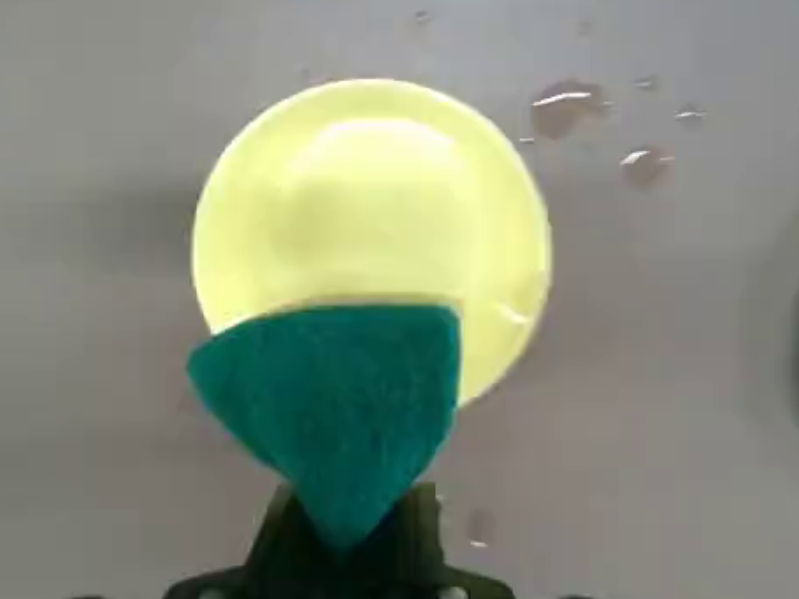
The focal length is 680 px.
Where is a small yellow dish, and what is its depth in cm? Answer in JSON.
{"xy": [399, 158], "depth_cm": 24.0}
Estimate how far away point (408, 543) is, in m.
0.119
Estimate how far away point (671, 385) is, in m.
0.289
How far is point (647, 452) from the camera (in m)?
0.297
